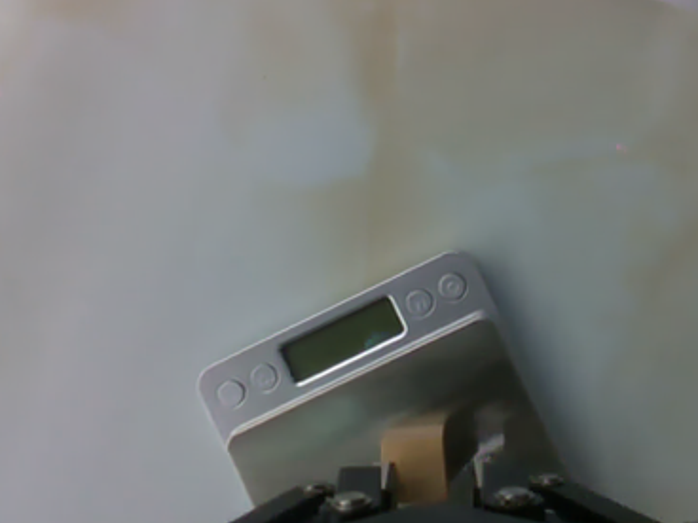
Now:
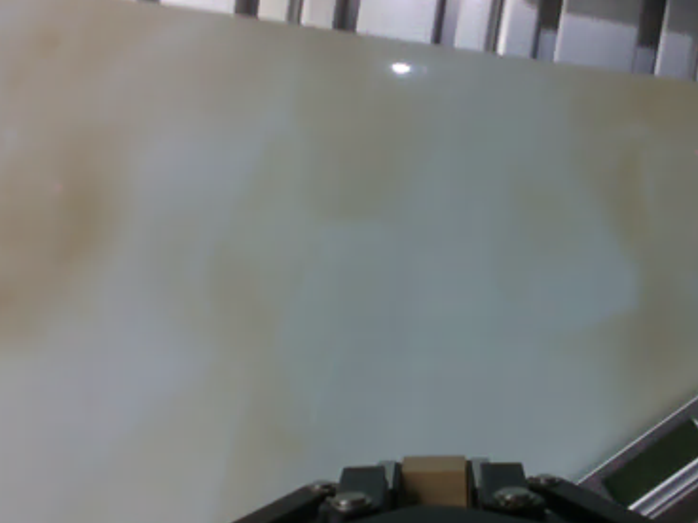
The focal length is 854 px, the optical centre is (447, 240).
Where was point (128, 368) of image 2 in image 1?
out of view
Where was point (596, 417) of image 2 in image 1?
[299, 282]
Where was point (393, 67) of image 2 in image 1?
out of view
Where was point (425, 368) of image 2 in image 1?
[127, 194]
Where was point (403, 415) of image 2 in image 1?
[92, 241]
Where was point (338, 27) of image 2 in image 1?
out of view
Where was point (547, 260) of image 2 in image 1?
[280, 102]
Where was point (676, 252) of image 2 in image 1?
[418, 121]
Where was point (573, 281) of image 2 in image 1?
[304, 130]
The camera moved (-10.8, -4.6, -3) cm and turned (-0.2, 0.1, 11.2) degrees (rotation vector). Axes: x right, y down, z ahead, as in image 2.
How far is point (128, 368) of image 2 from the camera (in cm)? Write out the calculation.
Match in image 1: out of view, so can't triangulate
Depth by eye ≈ 34.5 cm
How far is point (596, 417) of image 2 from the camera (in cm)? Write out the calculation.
Match in image 1: (299, 282)
Lens distortion: small
Corrected for the turn = (299, 282) rotated by (0.2, -0.1, -11.2) degrees = (308, 307)
Disparity in x = 308 − 596 = -288 px
Pixels from centre = 308 − 447 = -139 px
Depth = (focal length × move right − pixels from centre × move ahead) / disparity = (854 × (-10.8) − (-139) × (-3)) / (-288) = (-9223.2 − 417) / (-288) = -9640.2 / (-288) = 33.5 cm
